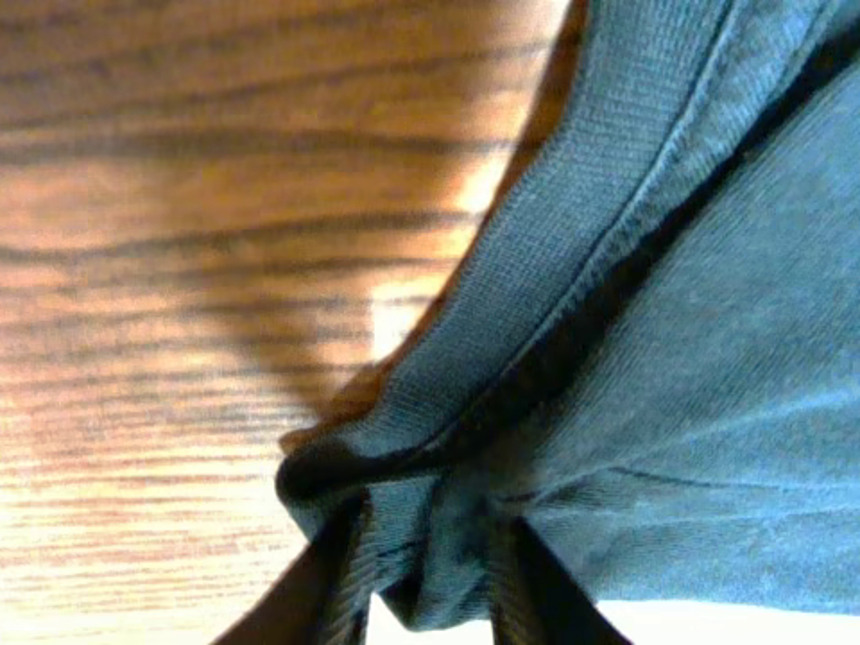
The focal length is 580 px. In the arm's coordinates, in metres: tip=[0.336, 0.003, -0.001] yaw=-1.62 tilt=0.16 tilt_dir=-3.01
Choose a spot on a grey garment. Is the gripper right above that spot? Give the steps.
Grey garment: pixel (731, 427)
Going straight down, the gripper lands at: (428, 525)
Gap right in the image: about 0.046 m
Gap up in the image: about 0.020 m
Image right, in the arm's axes = (cos(yaw), sin(yaw)) = (cos(-1.62), sin(-1.62)) = (-0.049, -0.999)
Image up, in the arm's axes = (-sin(yaw), cos(yaw)) = (0.999, -0.049)
Move = gap right * image right + gap up * image up = 0.046 * (-0.049, -0.999) + 0.020 * (0.999, -0.049) = (0.018, -0.047) m
Target = tip + move = (0.336, 0.003) + (0.018, -0.047) = (0.354, -0.044) m
Length of the move = sqrt(0.018^2 + (-0.047)^2) = 0.050 m
Lined up (within 0.02 m)? 0.050 >= 0.02, so no
